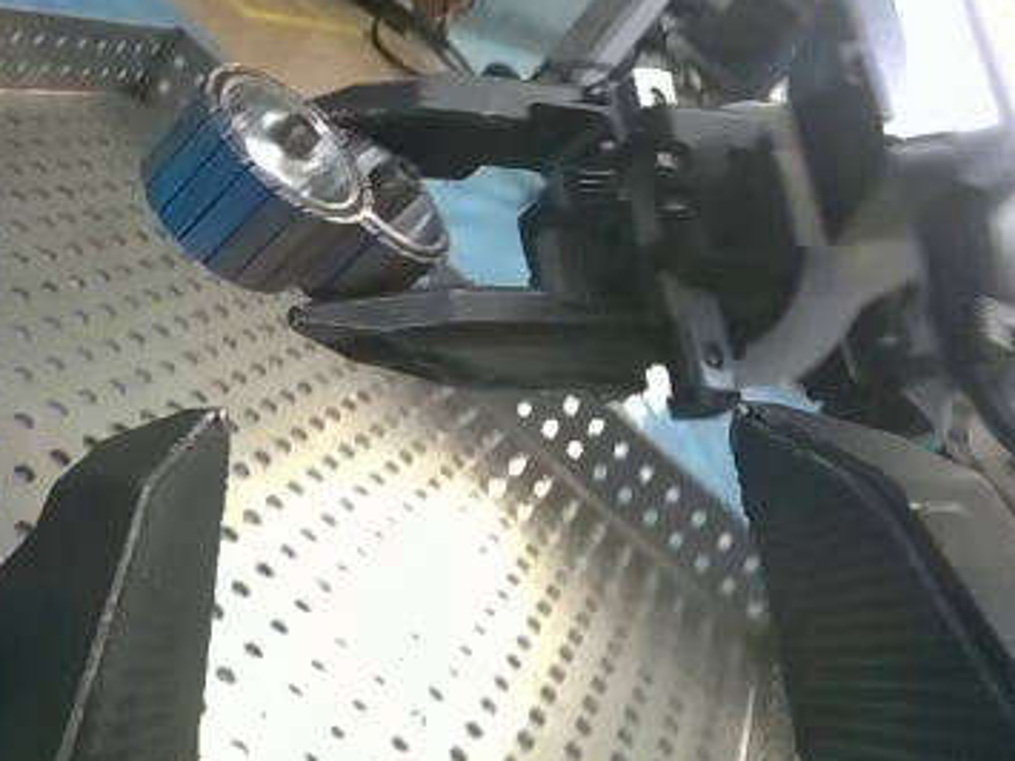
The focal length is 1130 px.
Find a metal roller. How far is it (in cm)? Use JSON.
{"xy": [258, 187], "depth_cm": 19.5}
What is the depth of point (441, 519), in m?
0.400
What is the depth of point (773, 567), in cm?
9.6
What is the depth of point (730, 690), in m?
0.429
